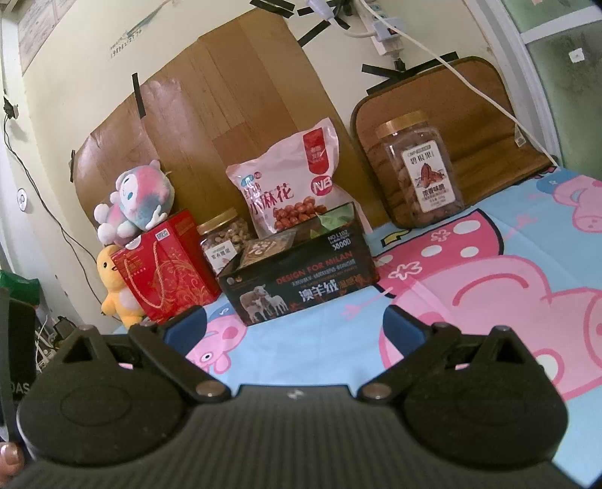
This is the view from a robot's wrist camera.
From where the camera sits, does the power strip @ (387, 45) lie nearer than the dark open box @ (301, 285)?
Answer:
Nope.
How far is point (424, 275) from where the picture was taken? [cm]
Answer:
28.6 cm.
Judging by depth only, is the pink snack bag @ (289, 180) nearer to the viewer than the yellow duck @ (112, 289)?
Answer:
Yep.
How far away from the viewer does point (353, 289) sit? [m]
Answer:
0.334 m.
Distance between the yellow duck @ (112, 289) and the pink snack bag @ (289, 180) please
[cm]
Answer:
51.2 cm.
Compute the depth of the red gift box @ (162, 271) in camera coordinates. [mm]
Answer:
537 mm.
